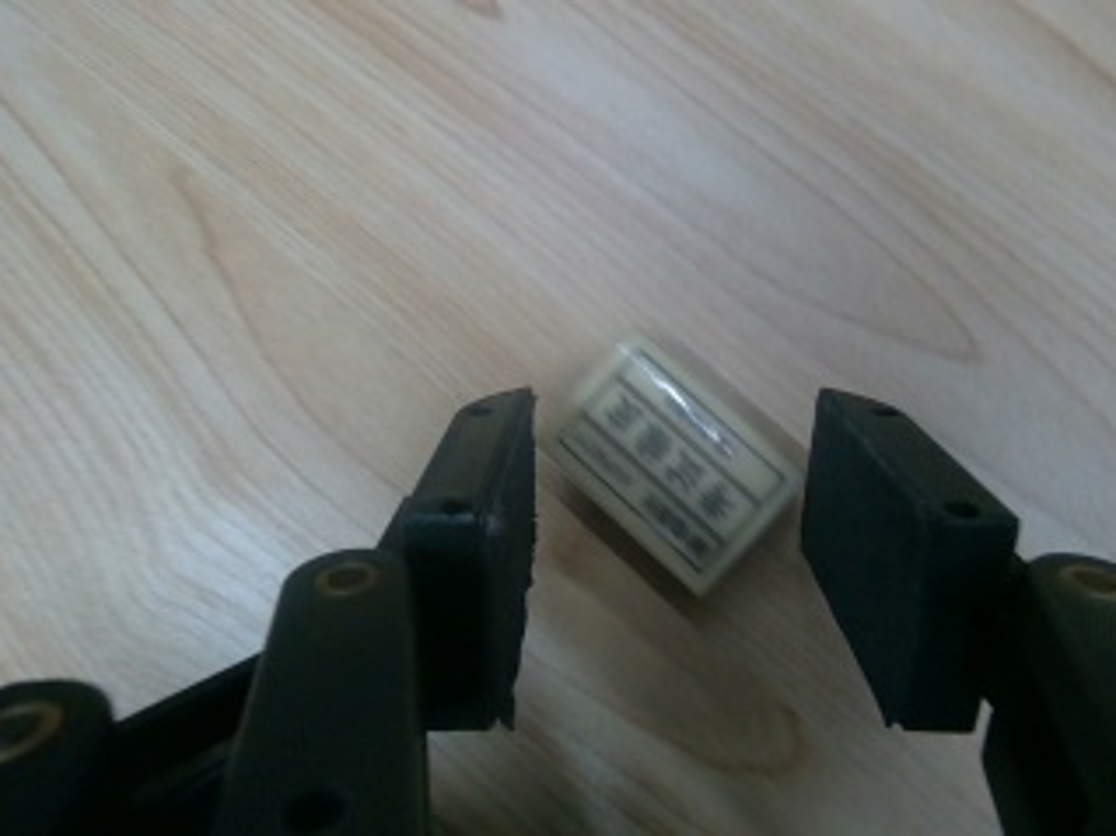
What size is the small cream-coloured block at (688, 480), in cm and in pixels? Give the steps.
True span: about 3.5 cm
Endpoints: (582, 382), (754, 541)
Apparent span = sqrt((754 - 582)^2 + (541 - 382)^2) = 234 px
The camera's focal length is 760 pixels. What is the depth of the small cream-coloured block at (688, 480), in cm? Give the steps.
Distance = focal length * true span / apparent span = 760 * 3.5 / 234 = 11.4 cm
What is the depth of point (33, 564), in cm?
12.3
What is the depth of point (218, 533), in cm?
12.1
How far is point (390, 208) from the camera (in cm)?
12.8
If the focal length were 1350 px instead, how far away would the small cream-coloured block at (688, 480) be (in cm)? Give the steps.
Distance = focal length * true span / apparent span = 1350 * 3.5 / 234 = 20.2 cm
